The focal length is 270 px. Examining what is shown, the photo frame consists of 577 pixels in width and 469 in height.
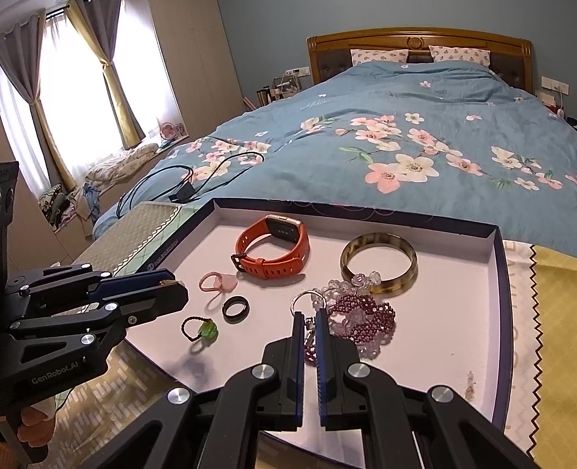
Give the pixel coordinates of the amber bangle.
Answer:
(377,263)

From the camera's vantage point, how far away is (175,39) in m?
1.838

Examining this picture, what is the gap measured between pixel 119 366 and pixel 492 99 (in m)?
1.670

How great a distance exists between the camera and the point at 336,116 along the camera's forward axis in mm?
752

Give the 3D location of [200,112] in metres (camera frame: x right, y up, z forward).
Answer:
(-0.860, 1.176, 2.320)

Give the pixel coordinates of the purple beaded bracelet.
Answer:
(360, 316)

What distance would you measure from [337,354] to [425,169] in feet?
1.508

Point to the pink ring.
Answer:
(218,282)

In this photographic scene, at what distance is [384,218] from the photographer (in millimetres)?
220

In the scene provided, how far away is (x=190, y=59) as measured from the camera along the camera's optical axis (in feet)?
6.718

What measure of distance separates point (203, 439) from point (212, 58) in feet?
9.692

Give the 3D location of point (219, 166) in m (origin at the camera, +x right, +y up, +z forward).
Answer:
(-0.221, 0.217, 0.819)

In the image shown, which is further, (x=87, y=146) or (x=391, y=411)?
(x=87, y=146)

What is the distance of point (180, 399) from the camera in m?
0.063

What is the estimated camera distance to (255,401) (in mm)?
66

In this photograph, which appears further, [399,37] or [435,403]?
[399,37]

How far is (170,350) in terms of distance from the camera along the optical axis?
18.9cm

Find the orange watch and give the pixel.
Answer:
[275,250]

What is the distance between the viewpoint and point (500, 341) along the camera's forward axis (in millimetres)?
113

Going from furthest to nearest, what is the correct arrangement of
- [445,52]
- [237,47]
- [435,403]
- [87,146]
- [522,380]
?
1. [237,47]
2. [87,146]
3. [445,52]
4. [522,380]
5. [435,403]

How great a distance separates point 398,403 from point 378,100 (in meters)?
0.975
